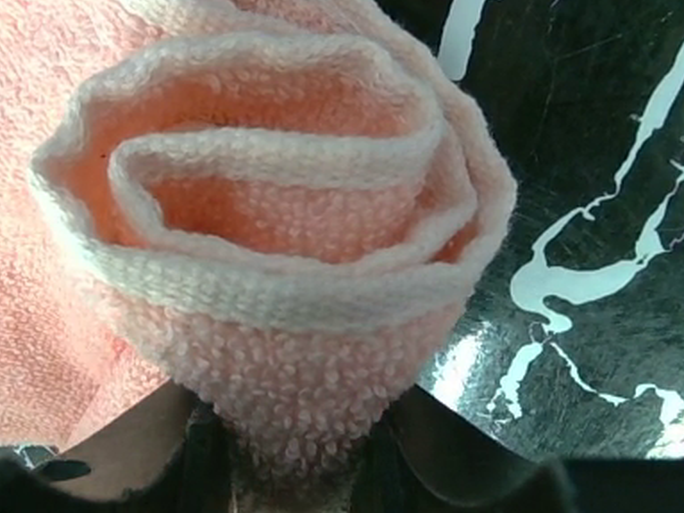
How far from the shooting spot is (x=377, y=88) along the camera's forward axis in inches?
4.19

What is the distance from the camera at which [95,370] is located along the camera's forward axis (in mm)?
182

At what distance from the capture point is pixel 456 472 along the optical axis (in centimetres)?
7.2

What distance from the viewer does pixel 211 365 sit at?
9.8 cm

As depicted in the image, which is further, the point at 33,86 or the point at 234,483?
the point at 33,86

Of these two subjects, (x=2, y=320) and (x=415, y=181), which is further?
(x=2, y=320)

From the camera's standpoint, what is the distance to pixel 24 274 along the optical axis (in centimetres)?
17.1

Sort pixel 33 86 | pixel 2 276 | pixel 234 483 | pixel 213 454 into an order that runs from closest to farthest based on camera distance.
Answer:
pixel 213 454 → pixel 234 483 → pixel 33 86 → pixel 2 276

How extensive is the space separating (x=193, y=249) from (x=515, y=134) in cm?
6.6

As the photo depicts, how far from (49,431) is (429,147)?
0.507 ft

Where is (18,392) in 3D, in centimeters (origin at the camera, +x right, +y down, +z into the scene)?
(-9.1, 3.8, 19.2)

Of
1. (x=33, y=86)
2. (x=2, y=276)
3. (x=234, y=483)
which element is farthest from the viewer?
(x=2, y=276)

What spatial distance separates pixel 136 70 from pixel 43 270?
81mm

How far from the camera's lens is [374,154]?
0.098m

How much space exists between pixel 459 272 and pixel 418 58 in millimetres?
41

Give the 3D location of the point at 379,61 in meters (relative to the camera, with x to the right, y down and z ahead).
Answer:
(0.006, -0.029, 0.105)

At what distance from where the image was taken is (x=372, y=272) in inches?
3.70

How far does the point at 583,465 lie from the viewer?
35 millimetres

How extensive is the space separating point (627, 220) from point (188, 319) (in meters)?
0.085

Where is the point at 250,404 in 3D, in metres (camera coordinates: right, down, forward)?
(-0.013, 0.021, 0.100)

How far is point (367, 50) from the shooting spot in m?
0.105

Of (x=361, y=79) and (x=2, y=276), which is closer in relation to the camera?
(x=361, y=79)

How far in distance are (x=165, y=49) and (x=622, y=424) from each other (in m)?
0.129
